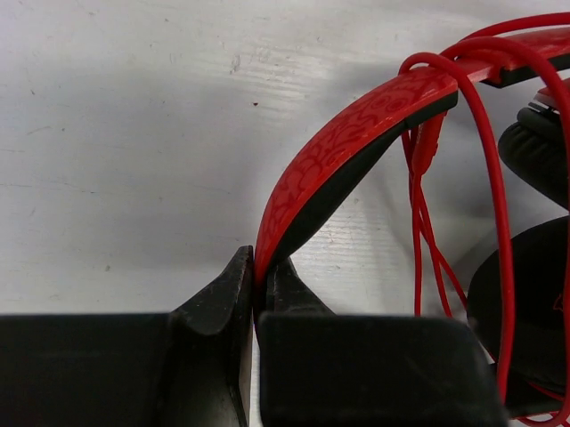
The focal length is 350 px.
Seen from the camera, the point at (347, 130) lies at a depth of ninety-eight millimetres.
The camera's distance to the point at (30, 242) is greater than its distance to the headband located at (356, 124) by seventy-three millimetres.
Between the point at (382, 302) and the point at (63, 233), the one that lies farther from the camera is the point at (382, 302).
